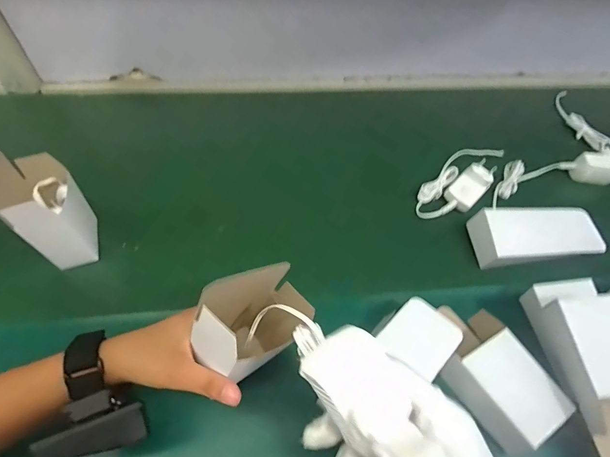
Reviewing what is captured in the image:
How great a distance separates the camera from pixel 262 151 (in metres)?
0.603

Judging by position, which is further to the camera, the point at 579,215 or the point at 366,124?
the point at 366,124

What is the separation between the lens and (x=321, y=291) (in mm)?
465

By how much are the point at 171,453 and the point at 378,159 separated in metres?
0.479

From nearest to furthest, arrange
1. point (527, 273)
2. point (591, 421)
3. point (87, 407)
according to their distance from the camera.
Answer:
point (87, 407) < point (591, 421) < point (527, 273)

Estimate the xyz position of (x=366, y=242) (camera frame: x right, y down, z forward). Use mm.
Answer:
(97, 22, 585)

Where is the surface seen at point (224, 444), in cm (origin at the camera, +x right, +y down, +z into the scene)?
(-7.9, 21.1, 35.8)

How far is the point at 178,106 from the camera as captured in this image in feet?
2.237

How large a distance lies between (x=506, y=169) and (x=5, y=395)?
63.7 centimetres

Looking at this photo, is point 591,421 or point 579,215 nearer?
point 591,421

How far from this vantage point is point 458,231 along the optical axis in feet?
1.710

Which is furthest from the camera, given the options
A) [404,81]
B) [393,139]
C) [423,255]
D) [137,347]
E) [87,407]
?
[404,81]

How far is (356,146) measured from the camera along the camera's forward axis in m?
0.610

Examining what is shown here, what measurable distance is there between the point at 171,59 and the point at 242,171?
0.864 ft

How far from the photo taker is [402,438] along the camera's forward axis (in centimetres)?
17.9

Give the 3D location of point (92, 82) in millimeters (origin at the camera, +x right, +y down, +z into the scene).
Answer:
(-359, -246, 636)

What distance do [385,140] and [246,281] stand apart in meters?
0.438

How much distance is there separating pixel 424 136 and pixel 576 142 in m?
0.271

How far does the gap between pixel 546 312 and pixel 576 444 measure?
12.1cm

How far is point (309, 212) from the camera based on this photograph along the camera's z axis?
0.604 metres

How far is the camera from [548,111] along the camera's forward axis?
0.662 meters

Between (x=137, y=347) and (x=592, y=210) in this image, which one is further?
(x=592, y=210)

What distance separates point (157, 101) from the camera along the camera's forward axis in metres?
0.677
